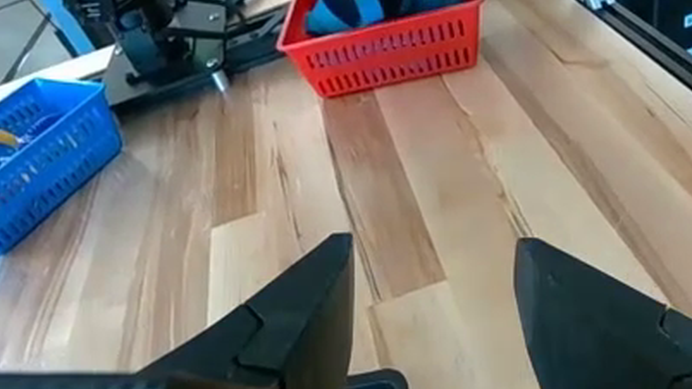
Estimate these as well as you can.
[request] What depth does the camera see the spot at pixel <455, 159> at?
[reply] about 34.7 centimetres
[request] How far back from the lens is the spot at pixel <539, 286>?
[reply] about 9.1 centimetres
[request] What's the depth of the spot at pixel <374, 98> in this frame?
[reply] about 42.3 centimetres
